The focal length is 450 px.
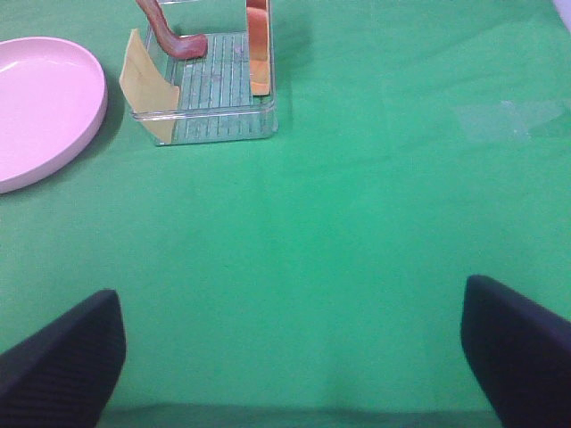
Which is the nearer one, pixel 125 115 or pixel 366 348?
pixel 366 348

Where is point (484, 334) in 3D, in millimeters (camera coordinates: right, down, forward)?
(48, 33, 108)

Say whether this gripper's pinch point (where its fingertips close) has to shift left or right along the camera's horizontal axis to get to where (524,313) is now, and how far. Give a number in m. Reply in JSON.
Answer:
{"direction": "right", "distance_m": 0.050}

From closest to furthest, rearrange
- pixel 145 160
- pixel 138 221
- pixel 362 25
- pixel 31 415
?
pixel 31 415
pixel 138 221
pixel 145 160
pixel 362 25

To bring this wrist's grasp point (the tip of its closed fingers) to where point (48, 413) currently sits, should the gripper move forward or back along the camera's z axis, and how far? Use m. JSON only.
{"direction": "back", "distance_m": 0.035}

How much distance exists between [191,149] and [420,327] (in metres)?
0.260

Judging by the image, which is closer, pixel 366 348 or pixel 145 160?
pixel 366 348

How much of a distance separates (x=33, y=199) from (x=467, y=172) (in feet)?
1.289

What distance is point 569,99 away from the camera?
0.437m

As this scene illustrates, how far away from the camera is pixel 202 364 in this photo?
0.321 meters

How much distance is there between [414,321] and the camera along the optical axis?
32.7 cm

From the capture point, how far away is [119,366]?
0.117 meters

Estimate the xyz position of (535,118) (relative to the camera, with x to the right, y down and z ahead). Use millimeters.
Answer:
(237, -76, 427)

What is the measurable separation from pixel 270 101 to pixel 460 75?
201 millimetres

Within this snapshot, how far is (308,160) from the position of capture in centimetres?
41.6

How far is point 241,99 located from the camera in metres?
0.470

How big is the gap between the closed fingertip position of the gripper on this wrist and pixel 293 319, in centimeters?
22.2

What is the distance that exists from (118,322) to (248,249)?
252mm

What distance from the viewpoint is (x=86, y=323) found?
10.0 centimetres

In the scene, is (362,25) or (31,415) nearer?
(31,415)

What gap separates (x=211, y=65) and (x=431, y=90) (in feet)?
0.787

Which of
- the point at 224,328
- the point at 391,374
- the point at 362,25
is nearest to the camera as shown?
the point at 391,374

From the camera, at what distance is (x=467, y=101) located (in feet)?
1.461

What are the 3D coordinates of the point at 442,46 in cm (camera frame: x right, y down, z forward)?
(17.2, -16.6, 49.2)

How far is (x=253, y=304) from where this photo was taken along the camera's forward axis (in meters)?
0.343

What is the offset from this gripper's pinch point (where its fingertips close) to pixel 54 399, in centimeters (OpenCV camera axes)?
(-4.5, 0.8, -3.3)

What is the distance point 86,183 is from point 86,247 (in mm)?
70
